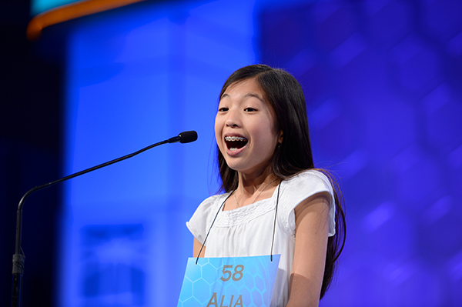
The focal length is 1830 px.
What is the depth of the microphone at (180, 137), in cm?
324.8
